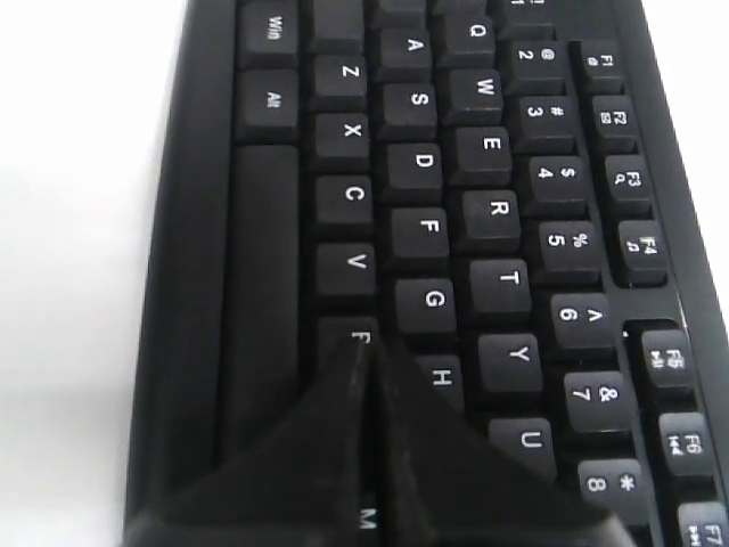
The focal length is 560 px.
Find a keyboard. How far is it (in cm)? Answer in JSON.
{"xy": [422, 171], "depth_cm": 14.9}
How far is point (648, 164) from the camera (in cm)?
15.6
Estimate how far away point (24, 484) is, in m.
0.135
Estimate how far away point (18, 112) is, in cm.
16.8
